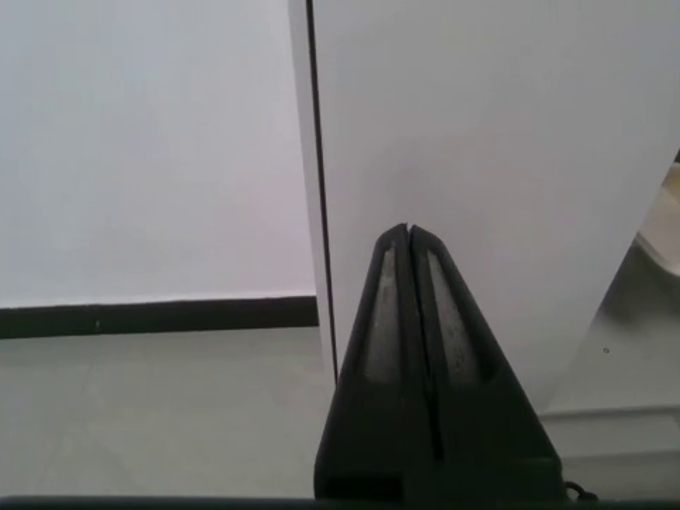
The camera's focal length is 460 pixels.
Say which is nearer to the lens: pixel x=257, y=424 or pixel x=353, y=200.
pixel x=353, y=200

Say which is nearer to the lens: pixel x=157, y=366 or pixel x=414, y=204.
pixel x=414, y=204

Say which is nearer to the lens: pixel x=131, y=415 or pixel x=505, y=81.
pixel x=505, y=81

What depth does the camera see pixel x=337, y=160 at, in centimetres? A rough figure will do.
29

